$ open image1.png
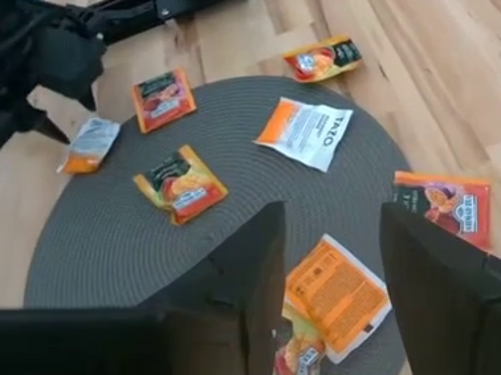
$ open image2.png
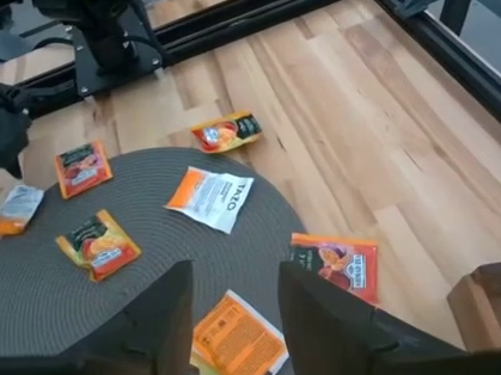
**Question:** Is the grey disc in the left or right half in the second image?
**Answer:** left

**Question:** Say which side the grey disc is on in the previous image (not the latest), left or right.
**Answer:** left

